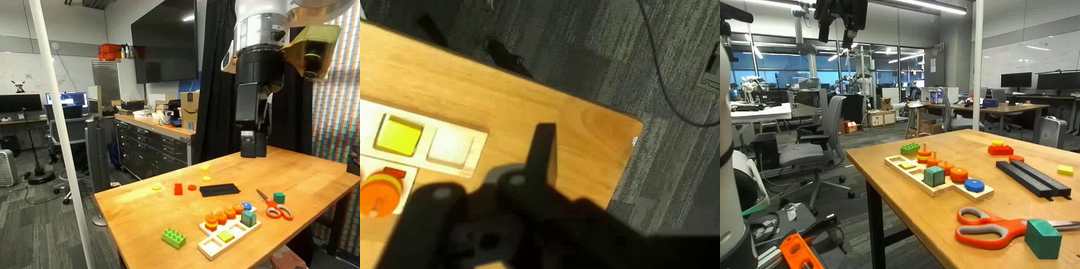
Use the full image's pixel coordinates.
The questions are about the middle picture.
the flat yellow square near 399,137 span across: 0.04 m
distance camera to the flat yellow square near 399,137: 0.41 m
